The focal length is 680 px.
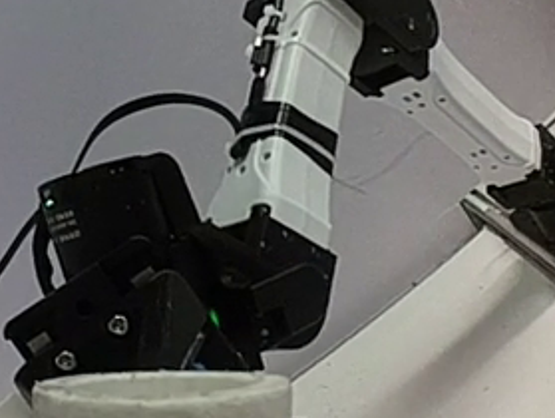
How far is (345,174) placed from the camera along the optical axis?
2.765ft

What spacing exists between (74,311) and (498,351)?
57.0 centimetres

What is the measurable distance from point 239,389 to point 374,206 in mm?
792

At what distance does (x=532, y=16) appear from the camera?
2.709 ft

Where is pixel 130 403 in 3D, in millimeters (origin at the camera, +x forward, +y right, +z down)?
(75, -16, 23)

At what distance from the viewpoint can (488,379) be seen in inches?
26.72

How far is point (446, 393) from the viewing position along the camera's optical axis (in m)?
0.70

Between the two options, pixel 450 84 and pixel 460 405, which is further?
pixel 460 405

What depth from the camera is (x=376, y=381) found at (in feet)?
2.59

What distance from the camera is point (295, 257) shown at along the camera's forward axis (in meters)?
0.35

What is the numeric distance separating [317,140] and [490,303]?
44.7cm

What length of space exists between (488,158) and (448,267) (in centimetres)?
26.7

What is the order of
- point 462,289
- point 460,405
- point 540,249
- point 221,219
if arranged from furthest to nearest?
point 462,289 > point 540,249 > point 460,405 > point 221,219

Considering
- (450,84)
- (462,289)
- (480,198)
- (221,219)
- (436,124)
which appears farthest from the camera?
(480,198)

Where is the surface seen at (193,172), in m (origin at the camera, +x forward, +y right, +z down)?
(0.804, -0.100, -0.044)

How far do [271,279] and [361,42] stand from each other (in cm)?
19.8

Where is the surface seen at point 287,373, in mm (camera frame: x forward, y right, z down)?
(904, 17, 222)

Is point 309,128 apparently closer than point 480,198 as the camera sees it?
Yes

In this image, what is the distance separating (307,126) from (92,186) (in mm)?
150

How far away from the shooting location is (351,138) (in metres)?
0.83

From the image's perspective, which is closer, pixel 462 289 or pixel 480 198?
pixel 462 289

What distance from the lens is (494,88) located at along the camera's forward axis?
853 mm

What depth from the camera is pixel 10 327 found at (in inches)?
9.12
